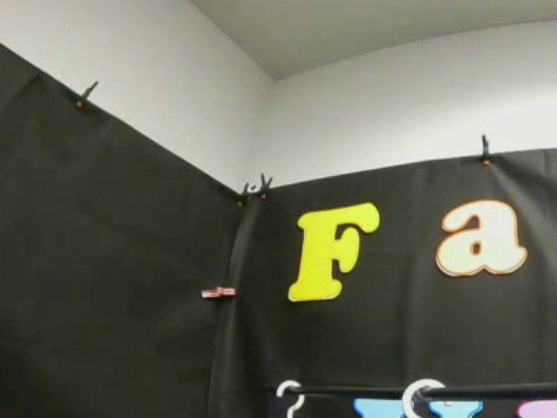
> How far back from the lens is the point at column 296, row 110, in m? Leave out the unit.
2.48
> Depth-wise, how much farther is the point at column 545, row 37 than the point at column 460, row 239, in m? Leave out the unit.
0.71
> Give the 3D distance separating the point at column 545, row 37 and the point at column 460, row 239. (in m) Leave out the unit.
1.51
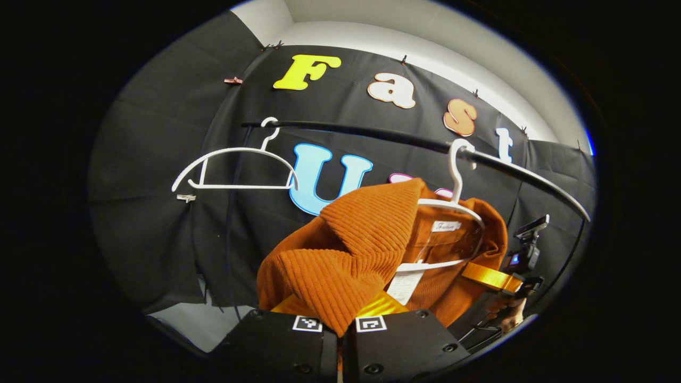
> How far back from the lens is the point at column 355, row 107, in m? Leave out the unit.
0.66
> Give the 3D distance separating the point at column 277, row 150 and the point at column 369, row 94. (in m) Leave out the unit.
0.51
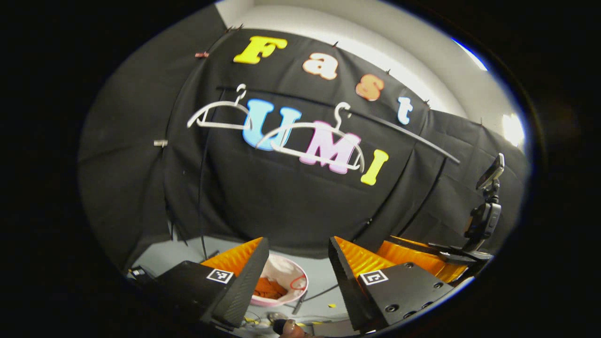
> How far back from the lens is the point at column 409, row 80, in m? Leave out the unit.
0.80
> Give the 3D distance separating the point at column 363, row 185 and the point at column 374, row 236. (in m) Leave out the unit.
0.57
